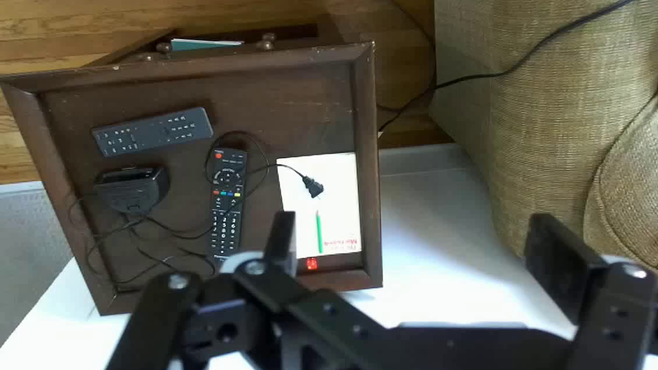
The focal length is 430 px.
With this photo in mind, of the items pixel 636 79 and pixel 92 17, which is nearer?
pixel 636 79

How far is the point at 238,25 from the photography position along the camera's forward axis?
3.969 ft

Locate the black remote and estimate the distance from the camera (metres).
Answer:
(227, 199), 0.671 metres

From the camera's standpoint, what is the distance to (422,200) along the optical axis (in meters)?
1.061

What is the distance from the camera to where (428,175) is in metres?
1.166

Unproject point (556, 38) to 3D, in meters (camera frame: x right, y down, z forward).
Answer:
(0.312, -0.202, 0.583)

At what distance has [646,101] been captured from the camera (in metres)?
0.593

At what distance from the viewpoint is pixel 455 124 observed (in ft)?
3.662

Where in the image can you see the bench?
(297, 107)

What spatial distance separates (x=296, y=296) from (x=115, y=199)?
0.630 m

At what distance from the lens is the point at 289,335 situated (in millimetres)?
93

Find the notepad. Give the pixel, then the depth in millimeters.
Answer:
(331, 206), 704 millimeters

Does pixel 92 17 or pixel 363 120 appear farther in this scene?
pixel 92 17

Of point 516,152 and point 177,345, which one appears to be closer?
point 177,345

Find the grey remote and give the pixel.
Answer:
[154,131]

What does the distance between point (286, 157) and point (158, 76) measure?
0.216 m

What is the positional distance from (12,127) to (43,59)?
0.852 feet

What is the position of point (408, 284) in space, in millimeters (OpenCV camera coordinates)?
(151, 189, 815)

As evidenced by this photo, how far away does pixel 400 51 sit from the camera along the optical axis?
4.110 ft

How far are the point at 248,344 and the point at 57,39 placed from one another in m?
1.408

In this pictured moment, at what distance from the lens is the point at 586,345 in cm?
7.9
